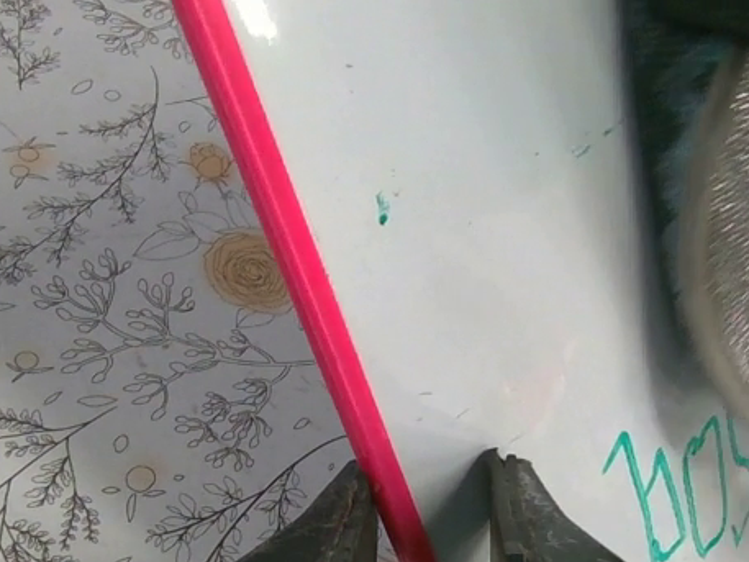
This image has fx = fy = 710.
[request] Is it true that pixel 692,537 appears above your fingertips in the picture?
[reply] No.
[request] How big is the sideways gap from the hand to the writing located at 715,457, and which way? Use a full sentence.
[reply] To be in line with the writing located at 715,457, the fingertips should slide 84 millimeters right.
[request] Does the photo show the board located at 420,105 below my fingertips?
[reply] No.
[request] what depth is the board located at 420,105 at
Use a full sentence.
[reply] Seen from the camera, the board located at 420,105 lies at a depth of 124 millimeters.
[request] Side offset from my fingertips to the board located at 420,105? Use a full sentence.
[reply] The lateral move that lines the hand up with the board located at 420,105 is 3 millimeters left.
